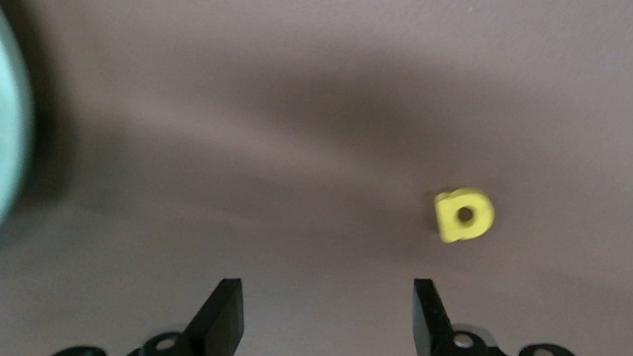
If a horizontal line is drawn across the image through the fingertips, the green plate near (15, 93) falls above it.
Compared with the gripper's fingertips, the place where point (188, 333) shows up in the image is lower.
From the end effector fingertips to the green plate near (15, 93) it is 150 mm.
